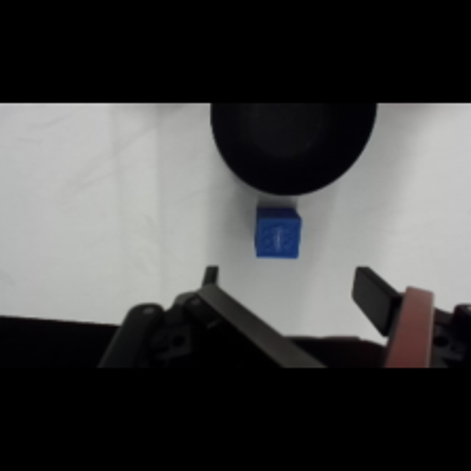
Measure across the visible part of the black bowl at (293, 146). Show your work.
Real size: about 15.9 cm
Edges: (217, 149), (362, 149)
Size in pixels = 362 - 217 = 145 px
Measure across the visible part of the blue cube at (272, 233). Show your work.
Real size: about 5.5 cm
Edges: (257, 233), (299, 233)
Size in pixels = 299 - 257 = 42 px
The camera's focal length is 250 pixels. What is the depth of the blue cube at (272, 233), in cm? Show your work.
Depth = focal length * real size / size in pixels = 250 * 5.5 / 42 = 32.7 cm
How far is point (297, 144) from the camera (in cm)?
33.2
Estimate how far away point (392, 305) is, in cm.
11.3
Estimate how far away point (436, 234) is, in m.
0.369
